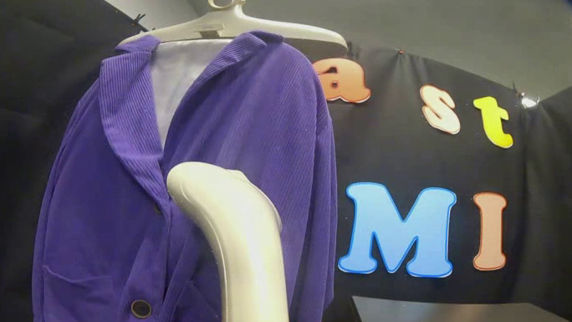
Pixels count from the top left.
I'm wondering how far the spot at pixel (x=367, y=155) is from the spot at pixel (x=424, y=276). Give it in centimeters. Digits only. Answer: 45.5
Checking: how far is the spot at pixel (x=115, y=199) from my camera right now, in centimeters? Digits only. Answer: 25.1
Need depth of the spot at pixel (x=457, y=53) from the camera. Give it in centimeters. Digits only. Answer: 230.8
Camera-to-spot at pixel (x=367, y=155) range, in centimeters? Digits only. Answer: 84.3
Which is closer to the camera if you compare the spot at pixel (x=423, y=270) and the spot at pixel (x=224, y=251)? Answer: spot at pixel (x=224, y=251)
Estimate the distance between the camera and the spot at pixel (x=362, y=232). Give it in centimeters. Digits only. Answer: 74.2
